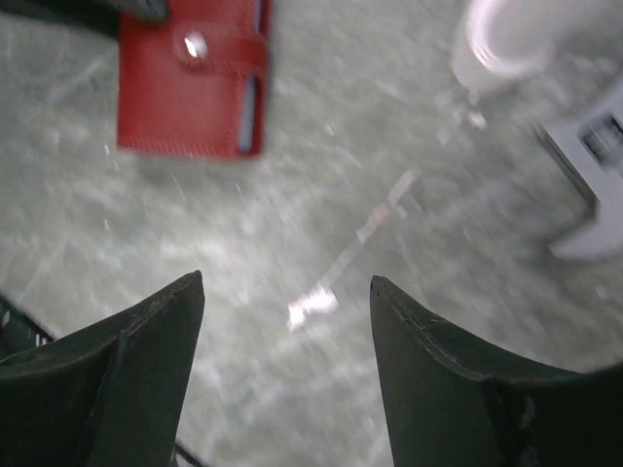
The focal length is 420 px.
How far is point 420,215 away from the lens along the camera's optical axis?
22.8 centimetres

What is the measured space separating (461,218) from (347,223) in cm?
6.1

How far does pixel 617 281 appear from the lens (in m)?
0.220

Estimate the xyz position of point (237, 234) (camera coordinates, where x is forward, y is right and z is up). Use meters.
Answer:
(0.241, -0.043, -0.001)

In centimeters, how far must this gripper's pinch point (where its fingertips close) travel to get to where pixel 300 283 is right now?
9.1

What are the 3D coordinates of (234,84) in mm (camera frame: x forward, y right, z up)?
(207, -38, 74)

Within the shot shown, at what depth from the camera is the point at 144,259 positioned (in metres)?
0.250

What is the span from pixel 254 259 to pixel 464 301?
0.387 ft

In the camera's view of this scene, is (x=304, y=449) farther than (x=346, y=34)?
Yes

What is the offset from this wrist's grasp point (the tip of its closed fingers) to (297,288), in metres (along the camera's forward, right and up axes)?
(0.091, 0.001, -0.013)

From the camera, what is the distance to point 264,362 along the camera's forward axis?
0.809ft

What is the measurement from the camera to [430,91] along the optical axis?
0.221 metres

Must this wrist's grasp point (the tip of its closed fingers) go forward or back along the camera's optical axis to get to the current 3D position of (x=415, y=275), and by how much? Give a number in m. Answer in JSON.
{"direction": "forward", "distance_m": 0.082}

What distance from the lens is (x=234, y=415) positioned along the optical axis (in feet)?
0.827

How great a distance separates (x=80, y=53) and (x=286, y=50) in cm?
12.3

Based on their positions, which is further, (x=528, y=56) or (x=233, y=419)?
(x=233, y=419)

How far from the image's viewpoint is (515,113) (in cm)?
21.8

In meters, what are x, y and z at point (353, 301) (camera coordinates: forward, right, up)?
(0.237, 0.023, -0.038)

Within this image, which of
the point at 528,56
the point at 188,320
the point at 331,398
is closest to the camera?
the point at 188,320

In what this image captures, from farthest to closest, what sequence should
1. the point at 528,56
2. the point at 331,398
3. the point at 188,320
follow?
the point at 331,398 > the point at 528,56 > the point at 188,320

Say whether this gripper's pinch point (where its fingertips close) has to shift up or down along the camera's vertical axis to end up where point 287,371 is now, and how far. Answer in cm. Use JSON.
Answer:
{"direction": "down", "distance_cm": 6.2}

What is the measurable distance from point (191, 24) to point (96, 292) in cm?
16.5

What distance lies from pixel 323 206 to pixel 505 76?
107mm

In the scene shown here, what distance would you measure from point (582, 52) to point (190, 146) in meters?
0.201

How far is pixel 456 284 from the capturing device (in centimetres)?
22.9

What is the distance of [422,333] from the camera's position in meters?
0.092

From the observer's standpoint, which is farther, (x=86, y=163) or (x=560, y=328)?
(x=86, y=163)
